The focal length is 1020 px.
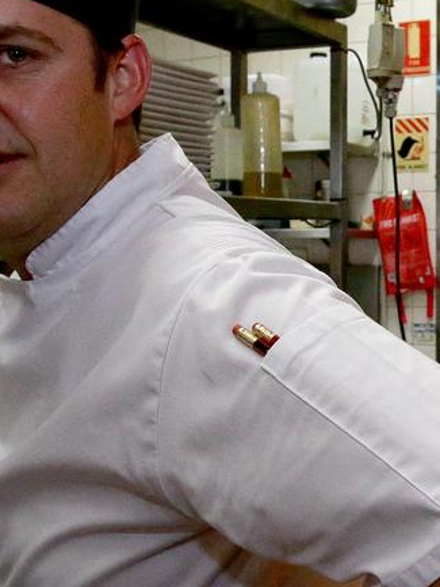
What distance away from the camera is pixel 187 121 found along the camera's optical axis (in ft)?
8.38

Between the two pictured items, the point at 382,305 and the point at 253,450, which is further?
the point at 382,305

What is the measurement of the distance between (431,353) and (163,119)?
8.22ft

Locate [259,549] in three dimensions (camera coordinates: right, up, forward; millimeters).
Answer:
(34, -224, 881)

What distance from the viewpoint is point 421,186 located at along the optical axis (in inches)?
182

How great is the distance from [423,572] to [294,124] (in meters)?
3.75

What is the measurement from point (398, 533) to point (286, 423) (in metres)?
0.13

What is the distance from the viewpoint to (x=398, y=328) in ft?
15.3

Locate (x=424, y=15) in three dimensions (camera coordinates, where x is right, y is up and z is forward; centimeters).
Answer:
(91, 122, 462)

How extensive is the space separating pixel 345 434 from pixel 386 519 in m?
0.08

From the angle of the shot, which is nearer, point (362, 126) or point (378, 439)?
point (378, 439)

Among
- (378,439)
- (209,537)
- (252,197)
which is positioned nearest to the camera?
(378,439)

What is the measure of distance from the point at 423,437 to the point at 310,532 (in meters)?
0.13

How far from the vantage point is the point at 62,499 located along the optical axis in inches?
39.6

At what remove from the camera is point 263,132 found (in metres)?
3.04

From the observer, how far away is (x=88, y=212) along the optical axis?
109 cm

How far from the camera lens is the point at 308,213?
9.52ft

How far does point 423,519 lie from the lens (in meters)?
0.80

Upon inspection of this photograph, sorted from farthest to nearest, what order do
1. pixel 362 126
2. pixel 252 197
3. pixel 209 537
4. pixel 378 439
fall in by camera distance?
pixel 362 126, pixel 252 197, pixel 209 537, pixel 378 439

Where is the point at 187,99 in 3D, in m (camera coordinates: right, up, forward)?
(-0.08, 0.47, 2.55)

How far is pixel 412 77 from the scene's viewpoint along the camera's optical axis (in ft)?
15.3

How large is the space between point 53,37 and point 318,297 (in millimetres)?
427

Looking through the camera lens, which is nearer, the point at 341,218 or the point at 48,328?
the point at 48,328
